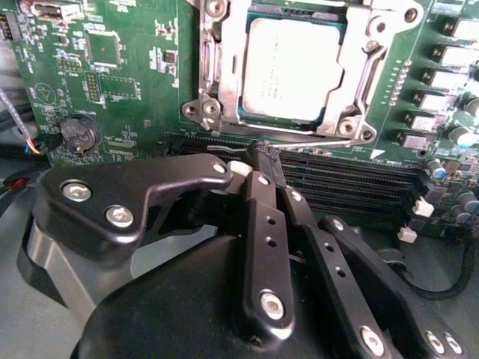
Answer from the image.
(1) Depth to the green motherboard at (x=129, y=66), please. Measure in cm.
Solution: approx. 15.2cm
